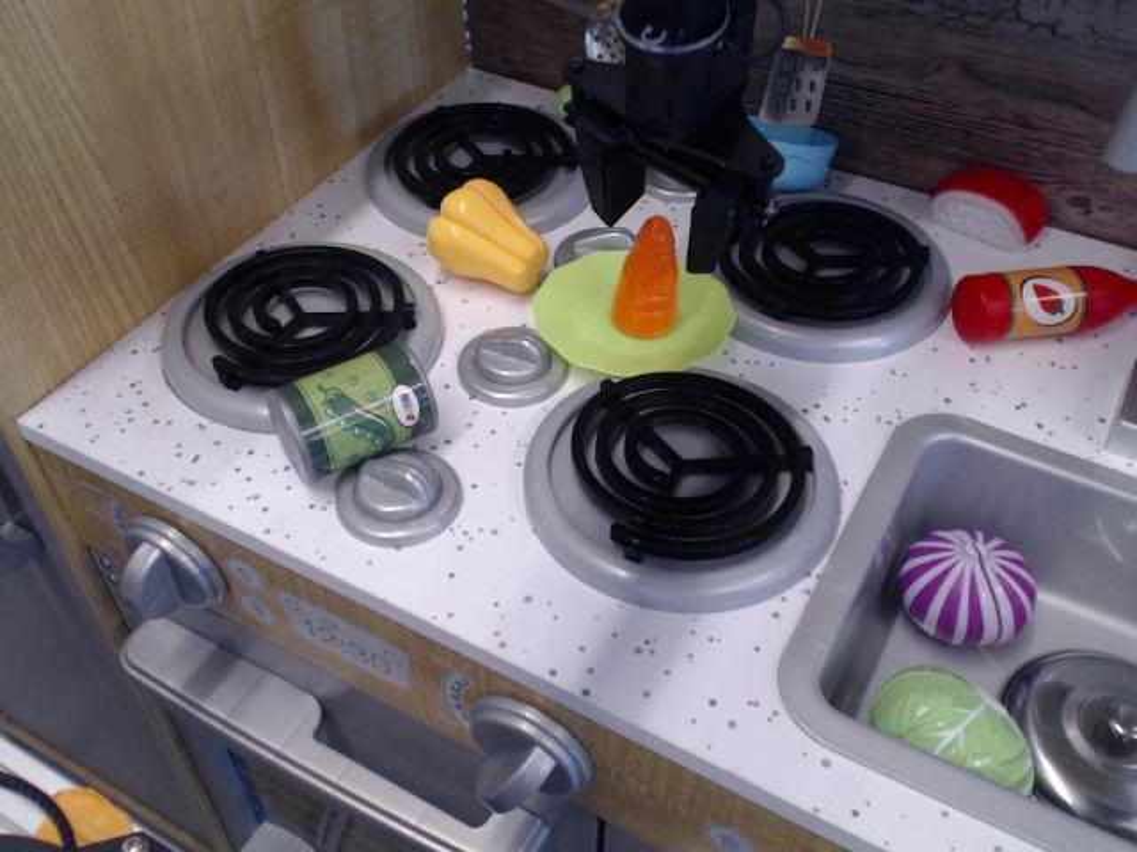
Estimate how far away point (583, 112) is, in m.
0.443
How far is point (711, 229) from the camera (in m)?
0.430
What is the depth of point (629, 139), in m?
0.440
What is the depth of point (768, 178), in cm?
40.2
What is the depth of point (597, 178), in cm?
45.7
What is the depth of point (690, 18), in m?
0.365
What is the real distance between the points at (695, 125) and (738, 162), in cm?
2.3
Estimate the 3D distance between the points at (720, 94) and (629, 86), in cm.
3.6
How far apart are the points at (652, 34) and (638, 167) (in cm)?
10.3
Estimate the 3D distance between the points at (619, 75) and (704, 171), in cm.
5.2
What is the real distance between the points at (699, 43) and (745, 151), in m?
0.049
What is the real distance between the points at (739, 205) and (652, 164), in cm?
4.3
